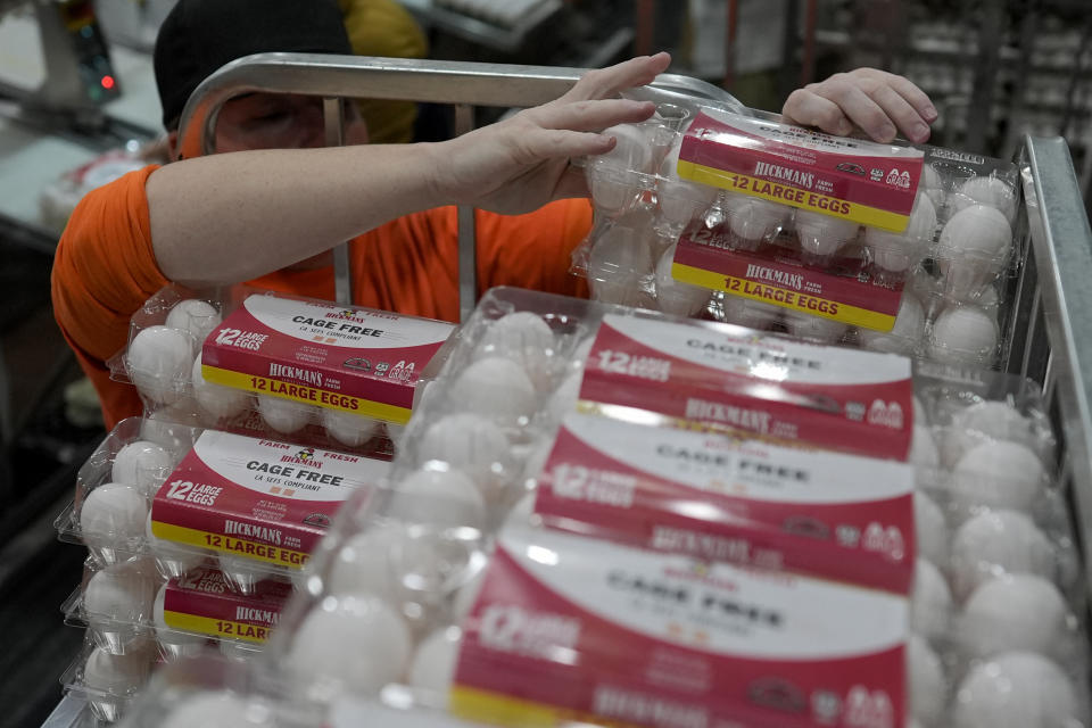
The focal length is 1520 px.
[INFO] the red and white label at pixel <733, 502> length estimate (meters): 0.17
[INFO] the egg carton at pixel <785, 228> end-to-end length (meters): 0.25
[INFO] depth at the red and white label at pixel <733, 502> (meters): 0.71
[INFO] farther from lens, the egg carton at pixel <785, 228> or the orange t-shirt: orange t-shirt
